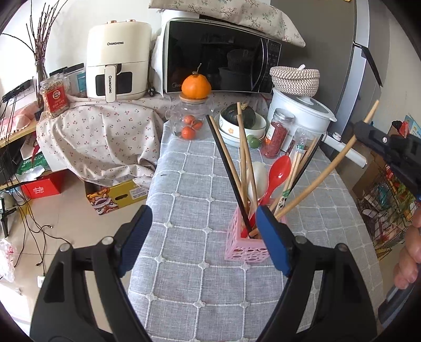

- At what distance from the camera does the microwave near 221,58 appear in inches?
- 17.7 inches
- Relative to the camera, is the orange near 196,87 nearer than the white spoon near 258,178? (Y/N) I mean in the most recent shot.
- N
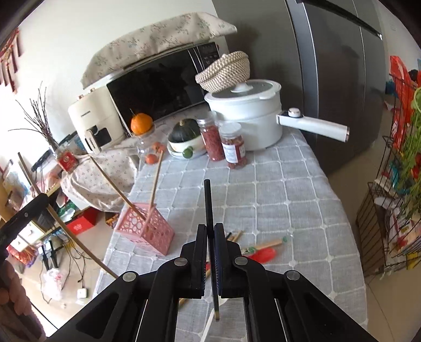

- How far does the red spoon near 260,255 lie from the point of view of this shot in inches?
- 10.3 inches
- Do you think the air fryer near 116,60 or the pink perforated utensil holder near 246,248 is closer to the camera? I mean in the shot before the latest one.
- the pink perforated utensil holder
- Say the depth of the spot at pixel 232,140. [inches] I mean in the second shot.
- 16.2 inches
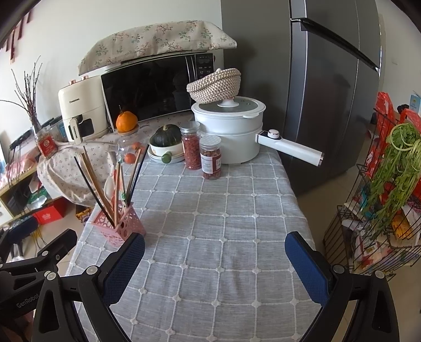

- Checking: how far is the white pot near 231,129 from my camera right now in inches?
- 18.0 inches
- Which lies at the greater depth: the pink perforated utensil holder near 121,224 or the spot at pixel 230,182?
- the spot at pixel 230,182
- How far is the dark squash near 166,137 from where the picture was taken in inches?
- 21.6 inches
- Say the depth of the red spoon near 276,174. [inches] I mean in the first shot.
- 8.0 inches
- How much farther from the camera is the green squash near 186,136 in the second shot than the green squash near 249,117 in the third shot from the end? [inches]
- 3.2 inches
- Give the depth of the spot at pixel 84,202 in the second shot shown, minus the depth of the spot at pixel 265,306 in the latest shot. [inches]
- 18.2 inches
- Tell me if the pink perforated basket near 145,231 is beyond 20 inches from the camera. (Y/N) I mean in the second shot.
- N
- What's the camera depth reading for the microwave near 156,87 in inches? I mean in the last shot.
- 23.0 inches
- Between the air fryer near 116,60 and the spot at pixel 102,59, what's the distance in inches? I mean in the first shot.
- 2.0 inches
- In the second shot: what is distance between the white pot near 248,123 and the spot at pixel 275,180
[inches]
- 6.4 inches
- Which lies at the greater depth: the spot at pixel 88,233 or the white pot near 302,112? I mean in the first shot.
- the spot at pixel 88,233
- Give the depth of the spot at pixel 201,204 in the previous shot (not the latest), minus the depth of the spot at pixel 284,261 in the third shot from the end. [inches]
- 13.3 inches
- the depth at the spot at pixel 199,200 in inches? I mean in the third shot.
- 17.3 inches
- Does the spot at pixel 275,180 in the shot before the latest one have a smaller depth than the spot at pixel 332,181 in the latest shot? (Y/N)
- Y
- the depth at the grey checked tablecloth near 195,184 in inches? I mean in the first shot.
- 14.1 inches
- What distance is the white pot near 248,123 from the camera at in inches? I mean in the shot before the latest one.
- 16.7 inches
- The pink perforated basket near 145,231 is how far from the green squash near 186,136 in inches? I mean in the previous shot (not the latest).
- 13.4 inches
